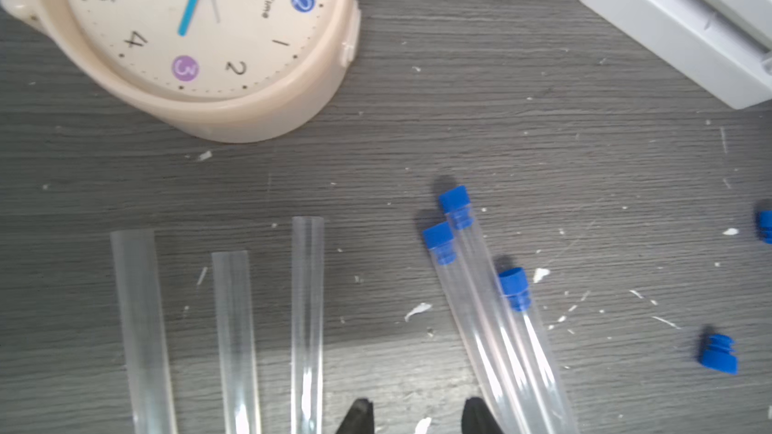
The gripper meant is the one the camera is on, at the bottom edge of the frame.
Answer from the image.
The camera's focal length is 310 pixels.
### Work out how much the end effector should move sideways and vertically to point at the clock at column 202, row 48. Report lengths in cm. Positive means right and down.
(-8.7, -9.9)

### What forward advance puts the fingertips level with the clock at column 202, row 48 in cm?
8.9

